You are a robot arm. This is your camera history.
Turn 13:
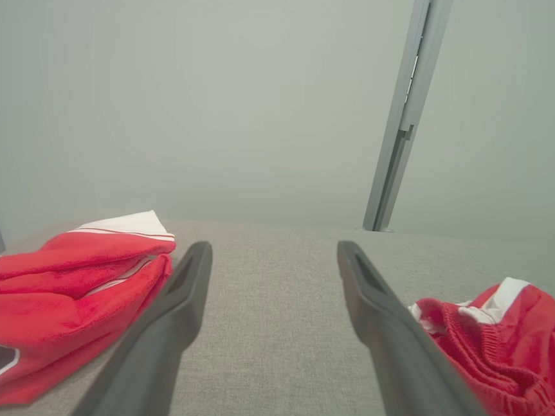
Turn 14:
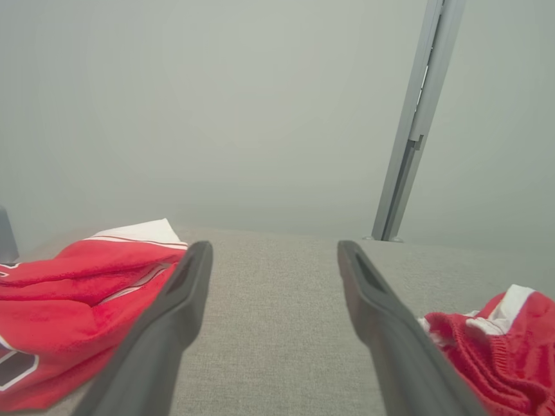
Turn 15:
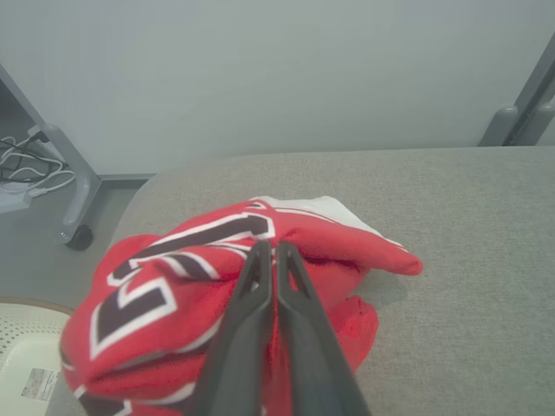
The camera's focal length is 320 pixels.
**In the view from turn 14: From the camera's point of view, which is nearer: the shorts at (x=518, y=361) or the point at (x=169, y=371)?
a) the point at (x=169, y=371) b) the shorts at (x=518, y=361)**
a

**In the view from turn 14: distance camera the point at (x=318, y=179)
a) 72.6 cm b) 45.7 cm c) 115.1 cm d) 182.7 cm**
a

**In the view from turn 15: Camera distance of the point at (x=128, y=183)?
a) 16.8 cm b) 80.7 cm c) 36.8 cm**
b

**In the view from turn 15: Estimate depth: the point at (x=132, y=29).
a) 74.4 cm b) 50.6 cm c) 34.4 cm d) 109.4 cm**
b

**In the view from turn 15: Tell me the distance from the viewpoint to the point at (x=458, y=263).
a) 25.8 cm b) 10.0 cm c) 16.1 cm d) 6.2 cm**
a

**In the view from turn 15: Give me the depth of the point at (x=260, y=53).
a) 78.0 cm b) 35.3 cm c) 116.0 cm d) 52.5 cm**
d

